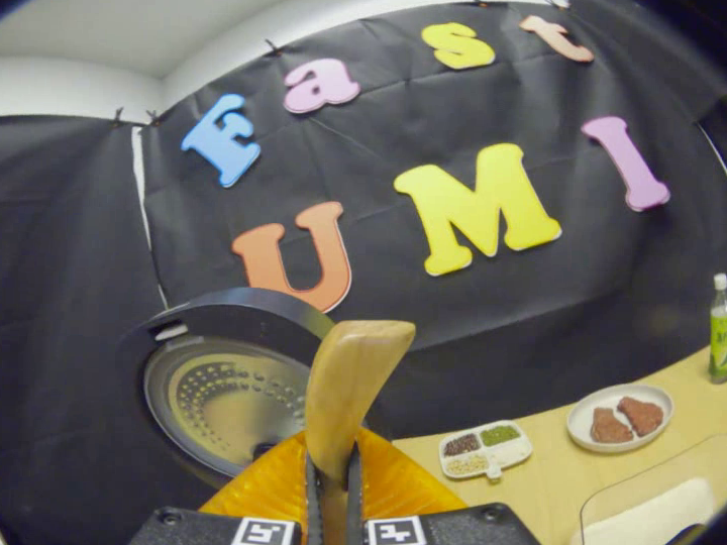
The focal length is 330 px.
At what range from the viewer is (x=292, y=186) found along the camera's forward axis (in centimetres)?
81.8

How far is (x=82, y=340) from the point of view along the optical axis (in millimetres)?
565

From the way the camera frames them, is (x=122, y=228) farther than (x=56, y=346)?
Yes

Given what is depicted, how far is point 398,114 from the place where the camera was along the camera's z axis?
2.541 feet

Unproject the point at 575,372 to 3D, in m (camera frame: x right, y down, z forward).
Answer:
(0.532, 0.258, 0.646)

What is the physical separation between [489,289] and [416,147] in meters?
0.427

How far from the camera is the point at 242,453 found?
21.3 cm

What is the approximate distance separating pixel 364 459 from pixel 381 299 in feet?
2.156

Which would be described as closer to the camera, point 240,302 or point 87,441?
point 240,302

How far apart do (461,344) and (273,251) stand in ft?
1.729

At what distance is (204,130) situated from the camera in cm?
86.8

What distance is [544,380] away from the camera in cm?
66.4

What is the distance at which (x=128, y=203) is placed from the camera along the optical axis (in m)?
0.807

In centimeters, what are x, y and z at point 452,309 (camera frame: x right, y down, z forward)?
(20.6, 9.2, 72.7)

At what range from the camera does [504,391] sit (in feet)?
2.239

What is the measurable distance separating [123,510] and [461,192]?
4.092ft
